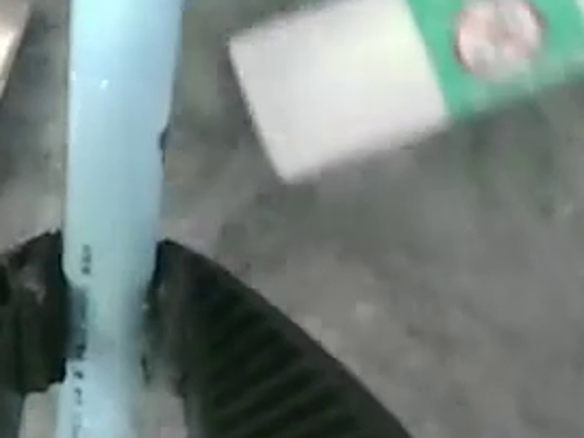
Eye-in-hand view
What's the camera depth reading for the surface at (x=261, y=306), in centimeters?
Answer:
approximately 12.0 cm
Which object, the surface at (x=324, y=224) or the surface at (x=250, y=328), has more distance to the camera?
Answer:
the surface at (x=324, y=224)
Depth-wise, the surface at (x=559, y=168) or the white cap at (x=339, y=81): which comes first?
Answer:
the white cap at (x=339, y=81)
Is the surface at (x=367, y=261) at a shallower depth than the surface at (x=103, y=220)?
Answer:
no
